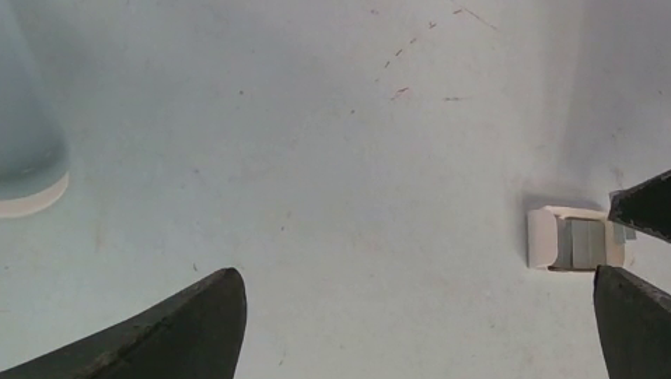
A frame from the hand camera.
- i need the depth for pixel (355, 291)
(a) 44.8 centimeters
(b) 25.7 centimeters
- b
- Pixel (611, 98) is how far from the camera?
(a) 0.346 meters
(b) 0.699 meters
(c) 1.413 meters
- a
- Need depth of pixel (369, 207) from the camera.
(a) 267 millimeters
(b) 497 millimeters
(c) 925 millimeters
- a
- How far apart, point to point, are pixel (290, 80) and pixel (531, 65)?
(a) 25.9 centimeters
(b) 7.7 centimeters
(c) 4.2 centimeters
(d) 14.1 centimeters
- d
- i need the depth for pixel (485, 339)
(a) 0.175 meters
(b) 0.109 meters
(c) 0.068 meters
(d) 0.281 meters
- d
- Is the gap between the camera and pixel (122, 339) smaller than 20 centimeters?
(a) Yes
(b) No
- a
